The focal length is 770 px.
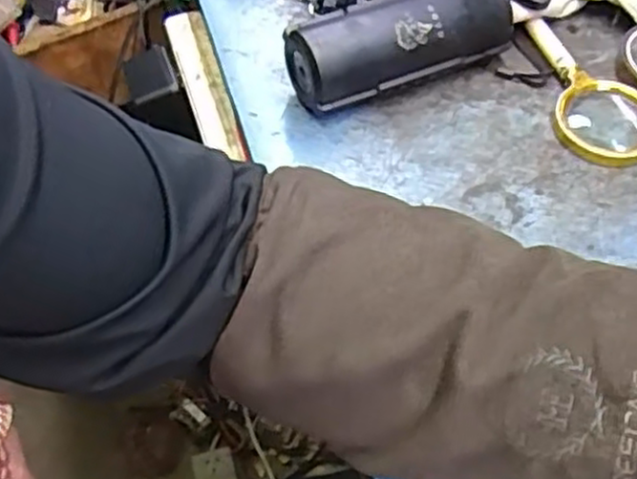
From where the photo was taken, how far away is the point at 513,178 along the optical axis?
47.0 centimetres

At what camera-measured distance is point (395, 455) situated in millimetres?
333

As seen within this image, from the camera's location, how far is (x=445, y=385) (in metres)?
0.314

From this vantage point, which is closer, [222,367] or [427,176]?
[222,367]

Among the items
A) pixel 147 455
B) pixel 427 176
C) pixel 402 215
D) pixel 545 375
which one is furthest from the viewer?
pixel 147 455

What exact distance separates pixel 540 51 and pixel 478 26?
0.064 m

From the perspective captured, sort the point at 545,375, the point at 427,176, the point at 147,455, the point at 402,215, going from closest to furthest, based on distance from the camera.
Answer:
the point at 545,375 → the point at 402,215 → the point at 427,176 → the point at 147,455

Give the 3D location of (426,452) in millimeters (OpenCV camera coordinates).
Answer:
(46, 91, 323)

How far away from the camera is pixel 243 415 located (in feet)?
3.871

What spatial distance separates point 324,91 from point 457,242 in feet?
0.618

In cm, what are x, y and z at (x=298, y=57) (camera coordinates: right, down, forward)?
(-1.2, -11.4, 48.7)

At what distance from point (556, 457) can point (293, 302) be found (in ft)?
0.414

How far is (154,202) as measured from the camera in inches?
12.55

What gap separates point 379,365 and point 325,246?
5.6 cm

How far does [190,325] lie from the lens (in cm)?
33.1

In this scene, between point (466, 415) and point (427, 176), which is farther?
point (427, 176)

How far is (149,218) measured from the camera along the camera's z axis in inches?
12.54

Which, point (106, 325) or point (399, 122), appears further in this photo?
point (399, 122)

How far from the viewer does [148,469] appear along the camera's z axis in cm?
120.1

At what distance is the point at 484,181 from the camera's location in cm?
47.1

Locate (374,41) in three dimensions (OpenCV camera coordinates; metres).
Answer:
(0.036, -0.126, 0.486)

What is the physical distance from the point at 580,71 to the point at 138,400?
0.948 metres

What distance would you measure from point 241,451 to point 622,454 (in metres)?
0.958
